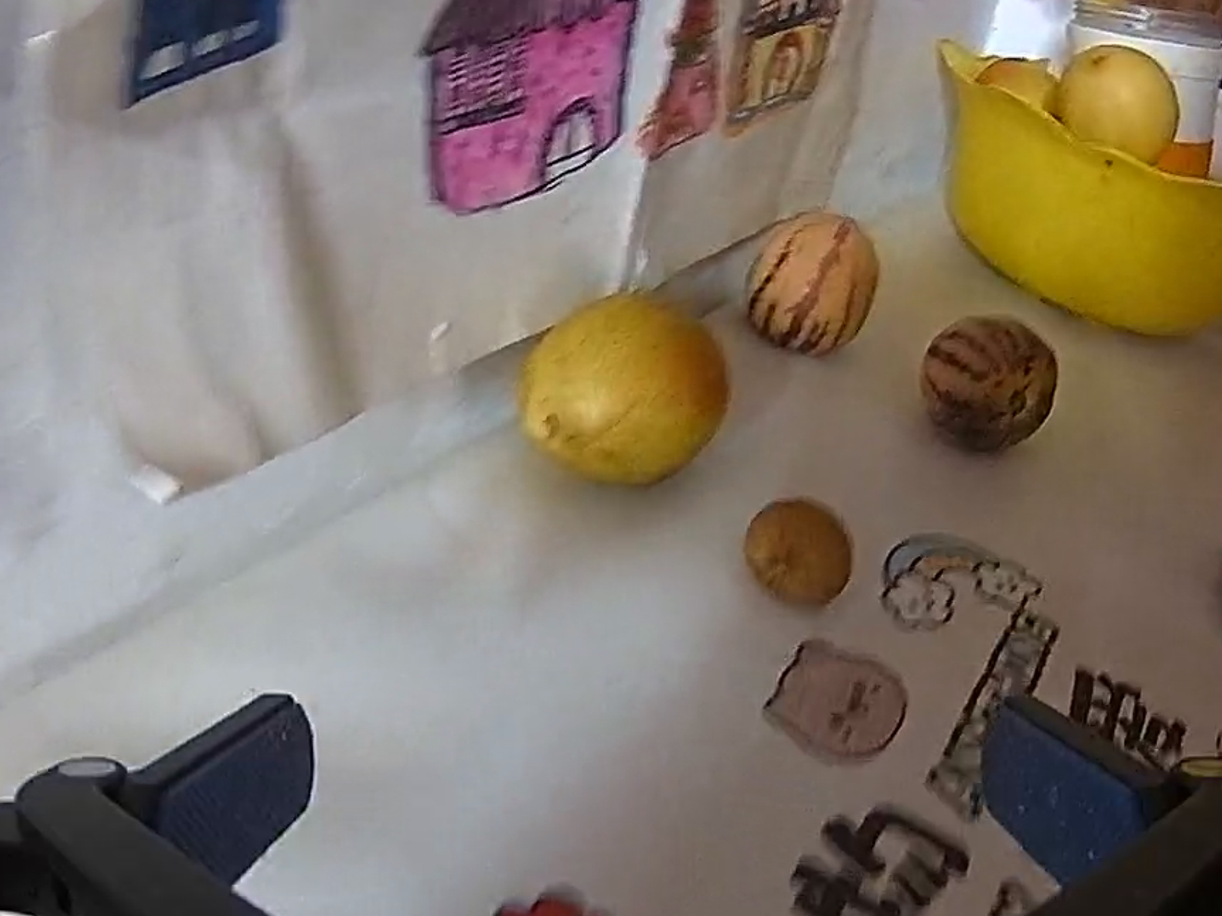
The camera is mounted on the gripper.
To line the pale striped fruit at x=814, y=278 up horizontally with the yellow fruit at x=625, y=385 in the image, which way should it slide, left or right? Left.
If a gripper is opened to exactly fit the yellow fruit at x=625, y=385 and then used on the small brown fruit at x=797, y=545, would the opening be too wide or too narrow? Too wide.
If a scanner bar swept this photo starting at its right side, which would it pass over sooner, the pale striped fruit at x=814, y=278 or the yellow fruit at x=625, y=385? The pale striped fruit.
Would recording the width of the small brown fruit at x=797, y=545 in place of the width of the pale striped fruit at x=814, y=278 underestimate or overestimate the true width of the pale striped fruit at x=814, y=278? Underestimate.
